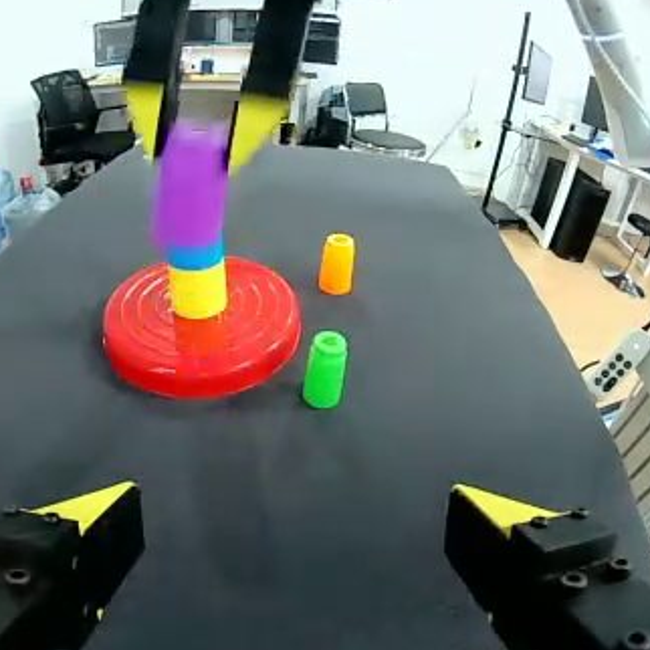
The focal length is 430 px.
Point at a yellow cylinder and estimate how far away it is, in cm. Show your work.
Position in the image: (198, 291)
Edges: (170, 293), (224, 288)
Size in pixels = √((224 − 170)² + (293 − 288)²) = 54 px
Real size ≈ 4.4 cm
Depth = focal length × real size / size in pixels = 430 × 4.4 / 54 = 35.0 cm
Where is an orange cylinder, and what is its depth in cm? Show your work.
Position in the image: (338, 251)
Edges: (334, 294), (340, 233)
Size in pixels = √((340 − 334)² + (294 − 233)²) = 61 px
Real size ≈ 6.0 cm
Depth = focal length × real size / size in pixels = 430 × 6.0 / 61 = 42.3 cm
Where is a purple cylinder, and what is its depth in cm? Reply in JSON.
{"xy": [188, 180], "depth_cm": 18.2}
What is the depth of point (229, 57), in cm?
258.8
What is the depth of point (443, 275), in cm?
47.4
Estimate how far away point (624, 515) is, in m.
0.23
